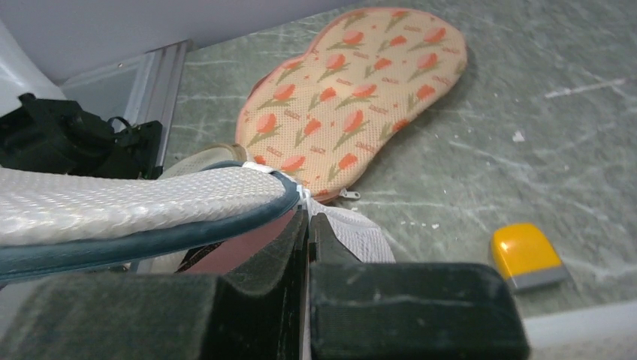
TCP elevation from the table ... 17.9 centimetres
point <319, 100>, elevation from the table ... 3.1 centimetres
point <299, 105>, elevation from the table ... 2.8 centimetres
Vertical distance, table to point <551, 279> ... 2.1 centimetres
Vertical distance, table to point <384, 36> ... 3.2 centimetres
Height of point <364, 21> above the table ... 4.0 centimetres
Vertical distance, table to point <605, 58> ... 0.0 centimetres
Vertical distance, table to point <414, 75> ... 3.3 centimetres
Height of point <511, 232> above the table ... 2.0 centimetres
